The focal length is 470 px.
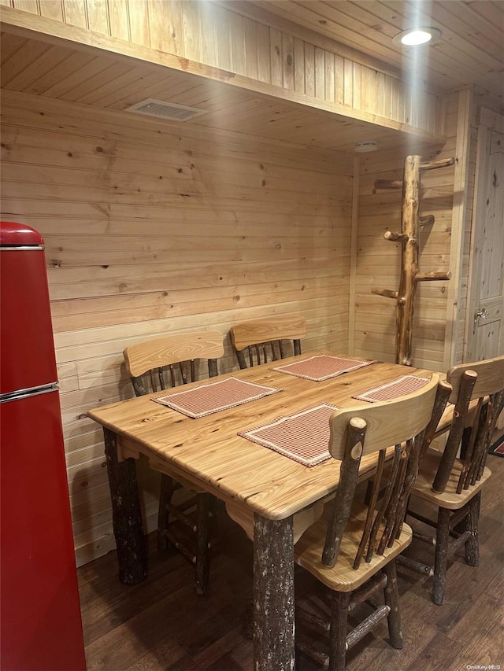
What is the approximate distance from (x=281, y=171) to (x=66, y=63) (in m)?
1.61

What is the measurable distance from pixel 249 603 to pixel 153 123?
7.16ft

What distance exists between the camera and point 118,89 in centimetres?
184

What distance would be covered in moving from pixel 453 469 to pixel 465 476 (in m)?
0.26

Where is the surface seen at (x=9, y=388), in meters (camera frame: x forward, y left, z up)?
(1.32, 0.68, -0.15)

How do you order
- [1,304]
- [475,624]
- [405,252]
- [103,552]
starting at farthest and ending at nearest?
[405,252] → [103,552] → [475,624] → [1,304]

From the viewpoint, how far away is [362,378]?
7.57 feet

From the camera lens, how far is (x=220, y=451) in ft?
4.98

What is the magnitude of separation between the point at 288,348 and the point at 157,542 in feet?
4.77

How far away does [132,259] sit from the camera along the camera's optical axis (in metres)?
2.30

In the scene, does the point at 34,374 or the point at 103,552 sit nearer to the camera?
the point at 34,374

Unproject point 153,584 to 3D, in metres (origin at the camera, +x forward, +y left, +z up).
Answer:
(2.10, 0.44, -1.12)

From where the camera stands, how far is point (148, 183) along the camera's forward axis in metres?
2.31

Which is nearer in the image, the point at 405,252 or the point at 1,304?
the point at 1,304

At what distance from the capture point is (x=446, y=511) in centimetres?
193

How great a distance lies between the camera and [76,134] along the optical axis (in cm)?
204

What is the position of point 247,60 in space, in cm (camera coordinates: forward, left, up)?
(182, 2, 107)

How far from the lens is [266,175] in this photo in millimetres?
2877

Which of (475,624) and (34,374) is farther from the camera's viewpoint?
(475,624)

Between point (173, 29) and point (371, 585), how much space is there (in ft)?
6.66

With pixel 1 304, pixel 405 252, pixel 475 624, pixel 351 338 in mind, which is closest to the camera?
pixel 1 304

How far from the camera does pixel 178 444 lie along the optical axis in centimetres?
157

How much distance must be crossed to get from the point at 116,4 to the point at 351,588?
1.91 meters
